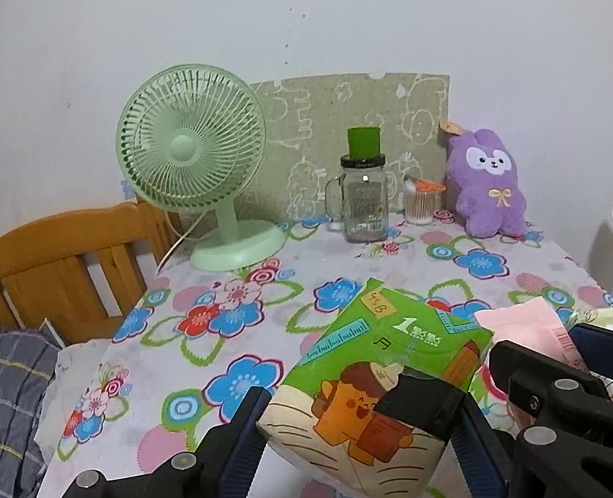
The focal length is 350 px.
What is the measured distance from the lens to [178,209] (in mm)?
492

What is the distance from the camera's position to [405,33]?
549mm

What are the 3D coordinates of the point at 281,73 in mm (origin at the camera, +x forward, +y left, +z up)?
(597, 57, 331)

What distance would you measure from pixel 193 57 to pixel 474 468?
0.72m

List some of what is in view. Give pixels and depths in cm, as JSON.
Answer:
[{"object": "pink pack", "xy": [524, 322], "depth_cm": 12.6}, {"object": "floral tablecloth", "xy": [241, 339], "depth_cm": 39.5}, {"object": "green tissue pack", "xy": [383, 390], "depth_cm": 9.3}]

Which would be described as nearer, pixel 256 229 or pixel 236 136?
pixel 236 136

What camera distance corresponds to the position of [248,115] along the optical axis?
0.44m

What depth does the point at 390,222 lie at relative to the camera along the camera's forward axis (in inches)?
25.69

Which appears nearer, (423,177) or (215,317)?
(215,317)

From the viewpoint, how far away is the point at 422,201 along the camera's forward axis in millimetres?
602

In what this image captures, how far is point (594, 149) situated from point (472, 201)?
421 mm

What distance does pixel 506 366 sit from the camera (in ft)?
0.33

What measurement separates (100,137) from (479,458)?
2.685 feet

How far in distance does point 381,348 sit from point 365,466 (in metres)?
0.04

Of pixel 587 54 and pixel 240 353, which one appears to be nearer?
pixel 240 353

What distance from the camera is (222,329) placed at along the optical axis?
416 mm

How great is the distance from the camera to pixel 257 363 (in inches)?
13.92

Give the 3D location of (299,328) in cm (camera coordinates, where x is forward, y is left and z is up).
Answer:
(39.7, 0.9, -9.2)
